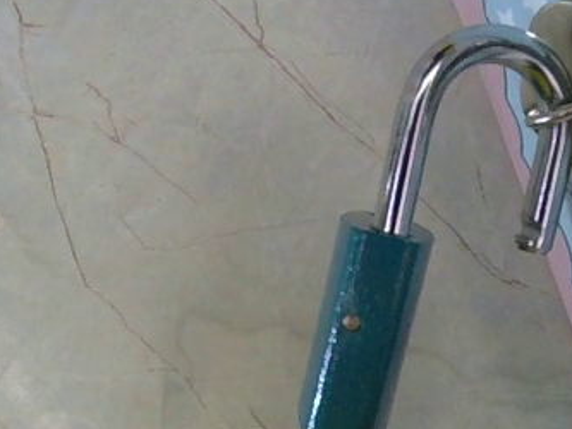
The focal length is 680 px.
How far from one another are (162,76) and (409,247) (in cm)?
6.1

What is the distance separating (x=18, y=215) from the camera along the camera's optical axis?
0.382ft

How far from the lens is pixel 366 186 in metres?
0.12

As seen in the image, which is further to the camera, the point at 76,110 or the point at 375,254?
the point at 76,110

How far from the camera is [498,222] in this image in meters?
0.12

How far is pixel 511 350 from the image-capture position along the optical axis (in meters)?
0.12

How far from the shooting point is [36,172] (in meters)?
0.12

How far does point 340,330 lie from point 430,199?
5.0 cm

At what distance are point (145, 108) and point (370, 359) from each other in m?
0.06

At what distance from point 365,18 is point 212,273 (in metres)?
0.05

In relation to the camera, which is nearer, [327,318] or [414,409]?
[327,318]

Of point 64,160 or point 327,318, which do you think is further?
point 64,160

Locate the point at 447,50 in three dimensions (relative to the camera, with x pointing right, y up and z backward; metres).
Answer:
(0.017, 0.017, -0.071)

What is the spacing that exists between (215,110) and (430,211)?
41mm

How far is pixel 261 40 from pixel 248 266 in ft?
0.13

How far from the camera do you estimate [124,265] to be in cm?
11.7

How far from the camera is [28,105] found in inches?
4.53

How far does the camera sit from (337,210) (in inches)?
4.60

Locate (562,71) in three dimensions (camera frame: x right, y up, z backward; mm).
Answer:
(29, 15, -69)

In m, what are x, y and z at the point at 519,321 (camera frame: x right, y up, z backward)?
(0.042, -0.019, -0.119)

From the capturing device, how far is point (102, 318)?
0.12 m
